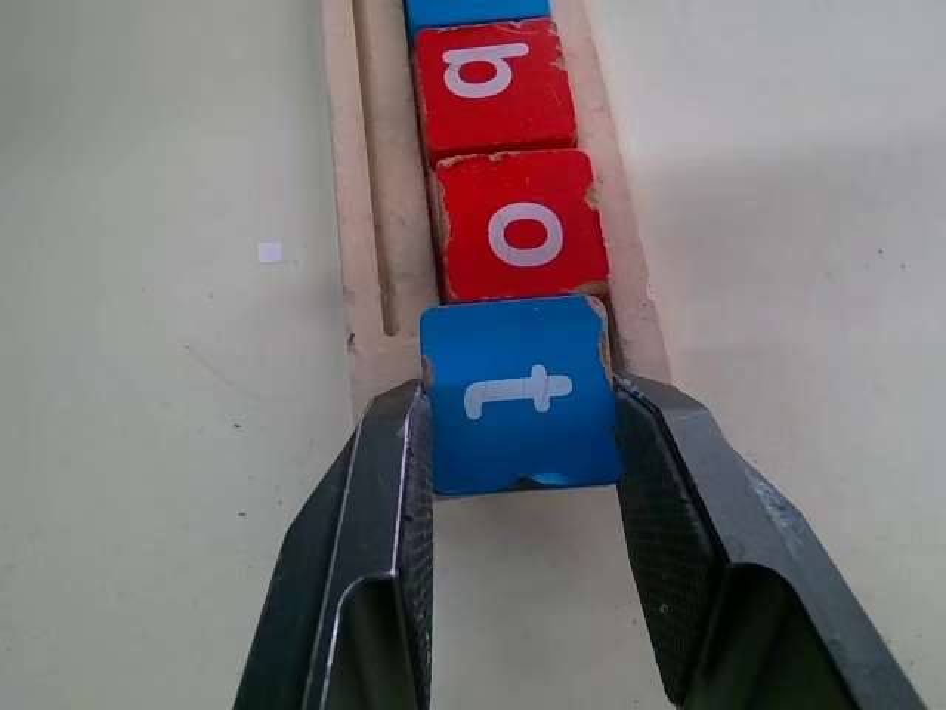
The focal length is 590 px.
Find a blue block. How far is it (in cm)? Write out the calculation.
Pixel: (518, 377)
Edge pixels: (511, 300), (528, 487)
Size in the image = sqrt((528 - 511)^2 + (487 - 300)^2) = 188 px
Physical size: about 3.1 cm
Depth = focal length * physical size / size in the image = 590 * 3.1 / 188 = 9.7 cm
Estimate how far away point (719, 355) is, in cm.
11.7
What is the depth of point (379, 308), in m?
0.115
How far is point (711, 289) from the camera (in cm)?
12.1
